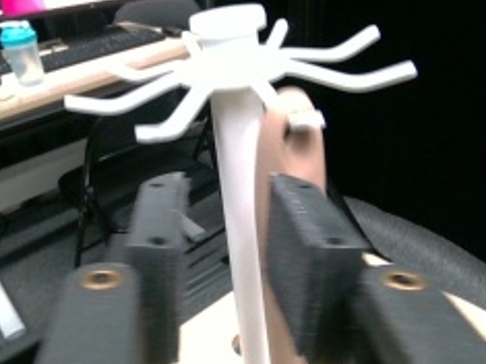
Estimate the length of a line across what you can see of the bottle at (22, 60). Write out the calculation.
Physical size: about 16.1 cm
Endpoints: (15, 22), (27, 85)
Apparent size = sqrt((27 - 15)^2 + (85 - 22)^2) = 64 px
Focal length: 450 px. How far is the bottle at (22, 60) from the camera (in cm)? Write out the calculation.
Distance = focal length * physical size / apparent size = 450 * 16.1 / 64 = 113.2 cm
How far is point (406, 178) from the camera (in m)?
1.420
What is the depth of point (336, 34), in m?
1.393
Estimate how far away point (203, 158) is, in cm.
159.9
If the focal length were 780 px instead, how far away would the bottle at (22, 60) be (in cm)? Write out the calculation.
Distance = focal length * physical size / apparent size = 780 * 16.1 / 64 = 196.2 cm
